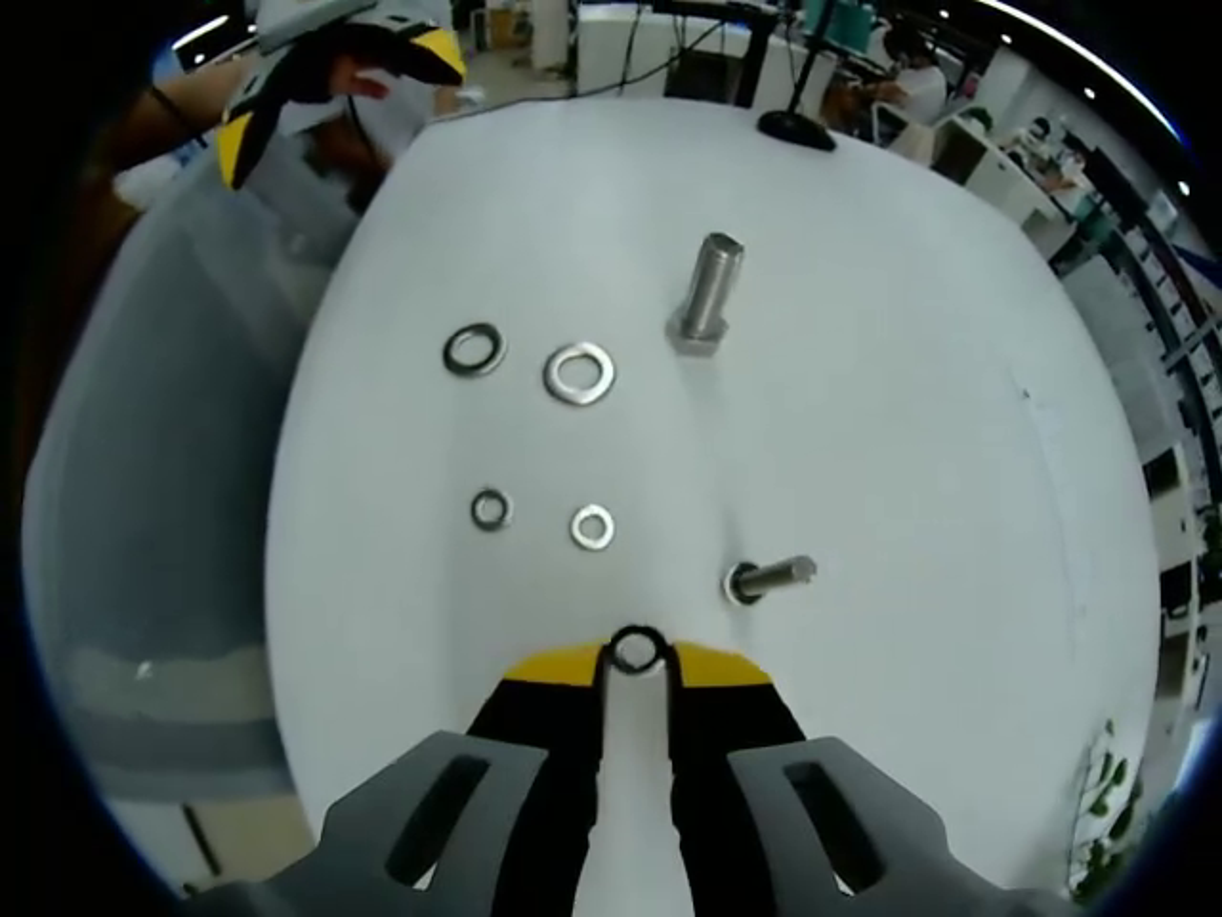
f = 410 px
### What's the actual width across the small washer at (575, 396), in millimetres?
35 mm

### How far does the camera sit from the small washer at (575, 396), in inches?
8 in

